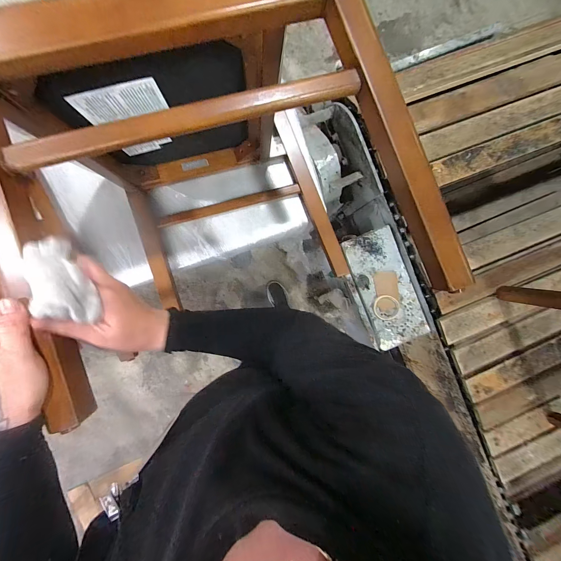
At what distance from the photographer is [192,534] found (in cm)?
18.6

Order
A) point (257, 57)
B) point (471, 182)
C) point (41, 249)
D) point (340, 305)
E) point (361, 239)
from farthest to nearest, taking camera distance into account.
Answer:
point (471, 182), point (340, 305), point (361, 239), point (257, 57), point (41, 249)

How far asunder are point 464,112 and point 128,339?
1.17 metres

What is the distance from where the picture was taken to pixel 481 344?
88.2 cm

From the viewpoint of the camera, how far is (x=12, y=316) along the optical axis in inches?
10.02

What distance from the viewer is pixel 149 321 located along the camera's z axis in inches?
12.52

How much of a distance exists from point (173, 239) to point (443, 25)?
6.458 feet

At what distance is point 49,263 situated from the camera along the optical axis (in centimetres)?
24.6

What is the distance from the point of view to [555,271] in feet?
2.90

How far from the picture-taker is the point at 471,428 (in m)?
0.93

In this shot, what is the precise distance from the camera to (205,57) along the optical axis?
1.284 feet

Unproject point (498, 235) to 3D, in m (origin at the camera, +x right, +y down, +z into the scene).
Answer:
(0.729, -0.149, 0.867)

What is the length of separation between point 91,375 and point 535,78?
2.20 m

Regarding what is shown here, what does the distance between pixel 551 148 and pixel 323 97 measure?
5.644 feet

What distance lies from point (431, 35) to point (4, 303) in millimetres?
2185

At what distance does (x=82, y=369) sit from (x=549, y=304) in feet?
3.47

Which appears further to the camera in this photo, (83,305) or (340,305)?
(340,305)

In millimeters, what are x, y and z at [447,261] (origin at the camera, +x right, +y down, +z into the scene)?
(198, -22, 307)

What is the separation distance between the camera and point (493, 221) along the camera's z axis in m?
1.18

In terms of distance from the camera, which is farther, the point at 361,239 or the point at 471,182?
the point at 471,182

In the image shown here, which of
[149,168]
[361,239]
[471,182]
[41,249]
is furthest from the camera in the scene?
[471,182]

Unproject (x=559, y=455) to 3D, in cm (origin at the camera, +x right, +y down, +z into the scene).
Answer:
(99.3, 62.1, 92.2)

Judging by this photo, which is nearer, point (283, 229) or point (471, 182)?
point (283, 229)
